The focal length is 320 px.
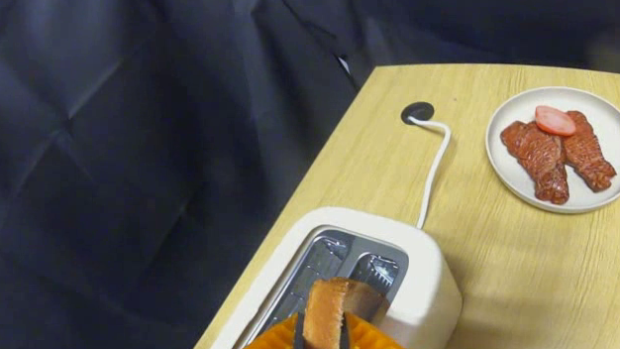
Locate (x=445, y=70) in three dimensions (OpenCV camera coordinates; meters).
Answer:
(0.246, -0.221, 0.536)

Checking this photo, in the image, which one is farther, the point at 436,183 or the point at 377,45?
the point at 377,45

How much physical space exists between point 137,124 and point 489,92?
2.313 feet

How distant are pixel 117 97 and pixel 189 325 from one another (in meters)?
0.692

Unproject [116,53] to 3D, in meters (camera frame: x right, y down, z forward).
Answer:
(-0.439, -0.317, 0.594)

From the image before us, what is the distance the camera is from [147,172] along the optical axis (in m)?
0.683

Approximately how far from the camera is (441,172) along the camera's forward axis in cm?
40.4

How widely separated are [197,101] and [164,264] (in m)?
0.463

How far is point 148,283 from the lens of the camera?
0.689 meters

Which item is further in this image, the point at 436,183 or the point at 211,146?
the point at 211,146

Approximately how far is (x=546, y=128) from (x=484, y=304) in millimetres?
242

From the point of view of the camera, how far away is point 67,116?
0.552 metres

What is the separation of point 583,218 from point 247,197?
0.768 m

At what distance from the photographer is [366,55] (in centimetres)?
83.3

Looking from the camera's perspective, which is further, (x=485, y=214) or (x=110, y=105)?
(x=110, y=105)

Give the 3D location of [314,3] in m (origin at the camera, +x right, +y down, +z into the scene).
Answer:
(0.006, -0.502, 0.728)

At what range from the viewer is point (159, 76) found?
0.675 meters

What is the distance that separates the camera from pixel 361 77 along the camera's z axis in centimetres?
89.1

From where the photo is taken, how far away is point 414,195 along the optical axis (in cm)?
40.4

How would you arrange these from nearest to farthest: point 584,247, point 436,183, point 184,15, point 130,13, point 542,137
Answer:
1. point 584,247
2. point 542,137
3. point 436,183
4. point 130,13
5. point 184,15

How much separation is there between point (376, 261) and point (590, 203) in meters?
0.269

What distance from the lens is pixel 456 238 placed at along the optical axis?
1.092 ft

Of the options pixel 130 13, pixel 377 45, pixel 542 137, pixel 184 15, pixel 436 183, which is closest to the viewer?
pixel 542 137
